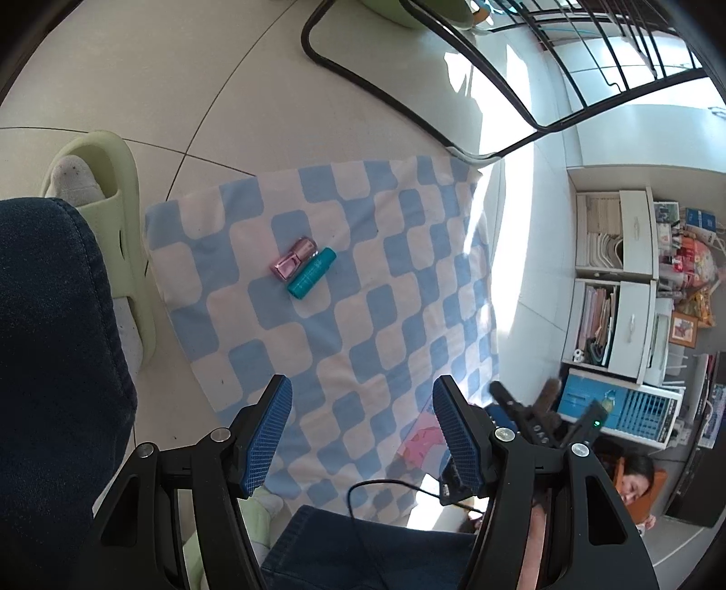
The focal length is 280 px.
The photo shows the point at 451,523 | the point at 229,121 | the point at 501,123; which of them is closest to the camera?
the point at 229,121

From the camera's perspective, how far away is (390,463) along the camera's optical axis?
446mm

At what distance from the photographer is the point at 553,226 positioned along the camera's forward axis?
0.788 meters

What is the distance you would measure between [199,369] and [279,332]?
0.102 meters

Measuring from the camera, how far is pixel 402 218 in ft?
1.288

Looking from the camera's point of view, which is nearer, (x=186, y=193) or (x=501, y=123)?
(x=186, y=193)

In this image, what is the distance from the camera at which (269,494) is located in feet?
1.050

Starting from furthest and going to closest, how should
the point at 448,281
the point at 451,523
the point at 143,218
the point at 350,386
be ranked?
1. the point at 451,523
2. the point at 448,281
3. the point at 350,386
4. the point at 143,218

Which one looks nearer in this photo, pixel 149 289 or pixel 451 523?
pixel 149 289

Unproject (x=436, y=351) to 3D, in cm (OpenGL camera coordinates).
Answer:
(13.0, -7.6, -47.1)

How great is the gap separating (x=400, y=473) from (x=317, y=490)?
0.178 m

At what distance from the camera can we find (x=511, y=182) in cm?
59.1

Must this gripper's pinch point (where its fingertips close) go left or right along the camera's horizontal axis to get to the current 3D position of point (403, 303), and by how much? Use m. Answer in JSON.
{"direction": "right", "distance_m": 0.062}

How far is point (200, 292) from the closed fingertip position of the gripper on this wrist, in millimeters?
214

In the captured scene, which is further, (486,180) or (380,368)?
(486,180)

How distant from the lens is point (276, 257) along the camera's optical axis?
0.298m

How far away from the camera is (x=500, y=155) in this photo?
0.430 metres

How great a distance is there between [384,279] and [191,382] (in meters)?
0.281

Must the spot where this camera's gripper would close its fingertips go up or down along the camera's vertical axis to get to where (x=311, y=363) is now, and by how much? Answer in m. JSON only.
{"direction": "down", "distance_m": 0.035}

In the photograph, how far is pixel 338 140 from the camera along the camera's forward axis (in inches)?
12.65

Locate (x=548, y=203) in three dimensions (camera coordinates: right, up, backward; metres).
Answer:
(0.648, 0.360, -0.760)

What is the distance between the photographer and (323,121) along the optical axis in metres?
0.306

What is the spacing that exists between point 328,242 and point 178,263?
17.7 cm

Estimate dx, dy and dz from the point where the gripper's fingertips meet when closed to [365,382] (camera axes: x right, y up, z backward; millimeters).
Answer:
(6, -73, -262)

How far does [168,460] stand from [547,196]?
1.075 metres

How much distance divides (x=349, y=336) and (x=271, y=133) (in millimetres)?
279

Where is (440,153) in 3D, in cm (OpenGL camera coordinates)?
(14.1, 27.3, -42.8)
